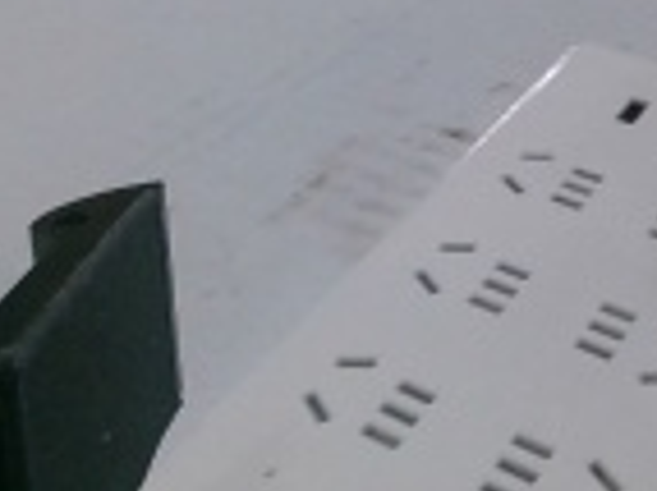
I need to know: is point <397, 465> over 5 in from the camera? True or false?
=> true
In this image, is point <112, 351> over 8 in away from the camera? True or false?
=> false
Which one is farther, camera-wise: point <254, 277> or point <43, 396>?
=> It's point <254, 277>.
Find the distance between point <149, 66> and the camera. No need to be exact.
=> It's roughly 14 in from the lens.
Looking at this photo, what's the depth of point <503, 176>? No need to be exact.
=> Roughly 10 in from the viewpoint.
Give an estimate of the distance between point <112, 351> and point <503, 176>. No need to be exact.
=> Roughly 7 in in a straight line.
